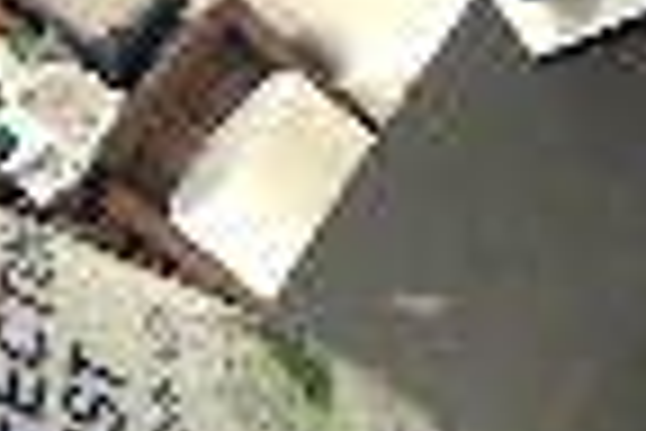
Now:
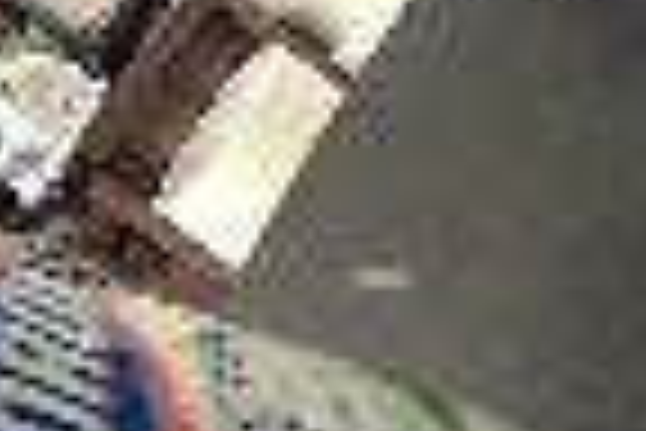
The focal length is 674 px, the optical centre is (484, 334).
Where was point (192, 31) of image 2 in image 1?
[209, 51]
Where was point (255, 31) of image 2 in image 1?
[268, 56]
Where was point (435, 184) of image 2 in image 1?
[457, 231]
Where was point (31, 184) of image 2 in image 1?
[42, 185]
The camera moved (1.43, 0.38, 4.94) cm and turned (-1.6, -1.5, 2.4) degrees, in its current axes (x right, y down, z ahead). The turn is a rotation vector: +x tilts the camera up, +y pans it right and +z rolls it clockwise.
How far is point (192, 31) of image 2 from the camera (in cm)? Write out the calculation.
In image 1: (209, 51)
Lens distortion: too large to triangulate
Depth by eye ≈ 95.8 cm
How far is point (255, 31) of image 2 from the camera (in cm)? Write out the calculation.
In image 1: (268, 56)
Lens distortion: too large to triangulate
Depth by eye ≈ 99.7 cm
